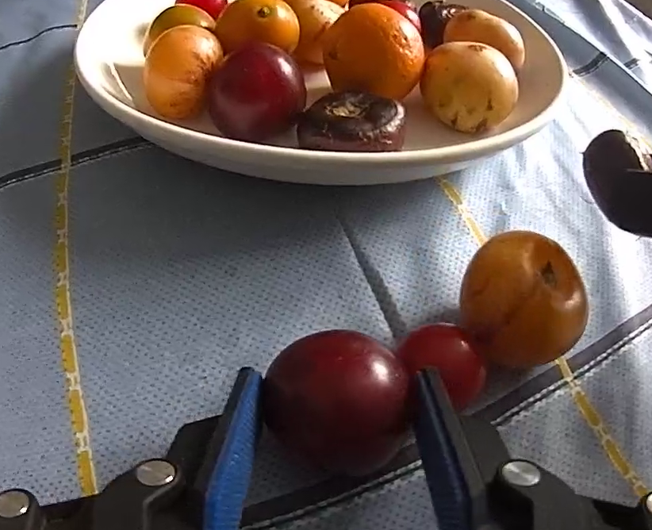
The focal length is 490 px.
whether the spot at pixel x=71, y=161 is farther from the viewer than the spot at pixel x=45, y=304
Return JSON. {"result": true}
The spot at pixel x=289, y=288 is how far from the camera? Use centimeters. A rough figure will do. Return JSON. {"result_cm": 16}
Estimate the distance from the camera to the spot at pixel x=322, y=217. Use centimeters. A rough figure will do. Return JSON. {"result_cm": 18}
What distance separates the spot at pixel x=610, y=316 from the camera? Use centimeters. A rough figure will do. Return JSON. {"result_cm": 17}
Where along the depth axis is the spot at pixel x=331, y=122, counting from the camera? Use centimeters. A rough figure will do. Return JSON. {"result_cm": 17}
Camera distance of the spot at pixel x=406, y=84? Use centimeters. A rough figure will do. Return JSON. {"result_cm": 19}
What is the Euclidean distance between the spot at pixel x=406, y=84 and the spot at pixel x=71, y=161? Use centimeters. A rough figure will do. Return JSON. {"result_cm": 15}
